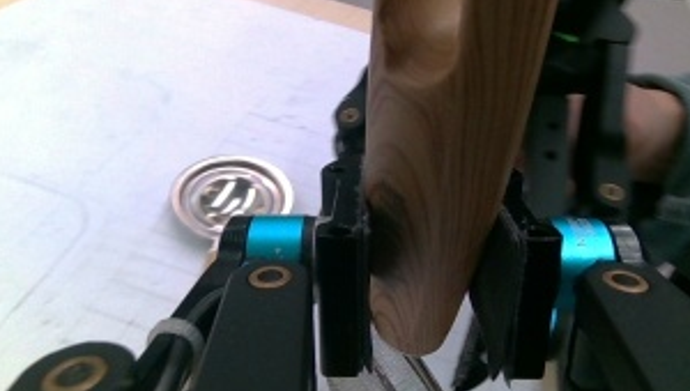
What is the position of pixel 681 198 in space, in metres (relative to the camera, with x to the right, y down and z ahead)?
(0.166, 0.002, 0.236)

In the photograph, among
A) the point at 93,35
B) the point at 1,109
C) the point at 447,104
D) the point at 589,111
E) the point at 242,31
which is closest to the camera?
the point at 447,104

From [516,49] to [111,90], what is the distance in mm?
402

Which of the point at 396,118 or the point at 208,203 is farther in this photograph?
the point at 208,203

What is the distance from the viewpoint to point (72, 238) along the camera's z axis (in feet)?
0.969

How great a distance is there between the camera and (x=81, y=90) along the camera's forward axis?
39.4 cm

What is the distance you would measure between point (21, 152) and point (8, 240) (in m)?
0.078

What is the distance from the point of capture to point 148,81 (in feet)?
1.366

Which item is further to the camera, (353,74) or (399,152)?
(353,74)

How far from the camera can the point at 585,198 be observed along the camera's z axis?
14.0 cm

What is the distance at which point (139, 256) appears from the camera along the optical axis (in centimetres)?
29.3

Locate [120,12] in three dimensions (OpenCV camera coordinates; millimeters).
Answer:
(-221, -181, 492)

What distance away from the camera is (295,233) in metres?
0.084

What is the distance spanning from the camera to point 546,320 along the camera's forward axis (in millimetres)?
75

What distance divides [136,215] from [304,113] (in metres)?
0.164

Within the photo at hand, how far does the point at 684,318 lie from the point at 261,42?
1.578 ft

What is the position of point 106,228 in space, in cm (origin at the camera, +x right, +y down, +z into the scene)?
(-14.1, 2.0, 30.4)

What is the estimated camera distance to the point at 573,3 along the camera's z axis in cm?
14.5

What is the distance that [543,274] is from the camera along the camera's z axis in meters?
0.073

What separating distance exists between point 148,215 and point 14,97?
0.528ft

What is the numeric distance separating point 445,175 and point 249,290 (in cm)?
3.3

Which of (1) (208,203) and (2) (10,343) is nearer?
(2) (10,343)

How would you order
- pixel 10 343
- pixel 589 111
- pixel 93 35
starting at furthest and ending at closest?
1. pixel 93 35
2. pixel 10 343
3. pixel 589 111
